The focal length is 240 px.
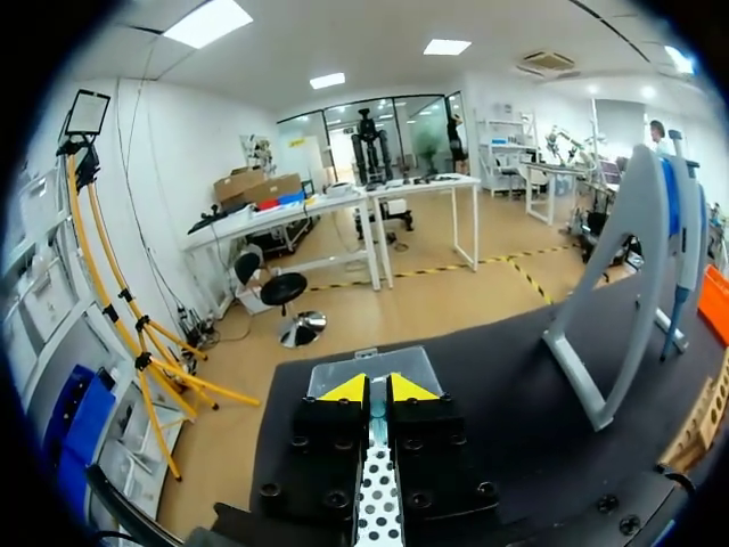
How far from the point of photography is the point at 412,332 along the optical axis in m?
1.439

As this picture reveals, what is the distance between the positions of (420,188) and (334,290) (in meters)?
1.074

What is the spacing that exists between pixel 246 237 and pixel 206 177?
0.951 metres

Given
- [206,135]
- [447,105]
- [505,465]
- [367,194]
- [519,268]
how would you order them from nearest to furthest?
[505,465] → [367,194] → [519,268] → [206,135] → [447,105]

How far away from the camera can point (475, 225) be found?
5.413 ft

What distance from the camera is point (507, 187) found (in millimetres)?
3713

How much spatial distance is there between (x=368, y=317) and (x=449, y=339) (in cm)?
131.9

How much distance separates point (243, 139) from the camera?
9.571 ft

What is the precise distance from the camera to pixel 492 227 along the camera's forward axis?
8.533ft

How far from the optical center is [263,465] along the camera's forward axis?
0.640 feet

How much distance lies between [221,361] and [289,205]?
122.4 cm

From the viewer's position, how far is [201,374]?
4.359 feet

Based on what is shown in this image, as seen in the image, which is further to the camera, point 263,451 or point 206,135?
point 206,135

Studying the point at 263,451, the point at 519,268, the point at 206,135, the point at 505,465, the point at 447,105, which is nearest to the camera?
the point at 505,465

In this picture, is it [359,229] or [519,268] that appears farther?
[359,229]

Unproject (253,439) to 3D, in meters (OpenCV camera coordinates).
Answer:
(-0.617, 0.771, 0.916)

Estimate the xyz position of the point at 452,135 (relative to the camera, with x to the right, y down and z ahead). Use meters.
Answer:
(1.703, -3.367, 4.474)

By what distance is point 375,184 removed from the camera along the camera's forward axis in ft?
5.626

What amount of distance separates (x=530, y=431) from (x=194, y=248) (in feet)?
6.976

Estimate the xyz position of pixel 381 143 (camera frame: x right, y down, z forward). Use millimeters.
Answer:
(53, -1732, 2584)

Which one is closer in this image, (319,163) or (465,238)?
(465,238)

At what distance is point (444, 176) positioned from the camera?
1.708 meters

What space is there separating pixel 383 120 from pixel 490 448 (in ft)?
19.108
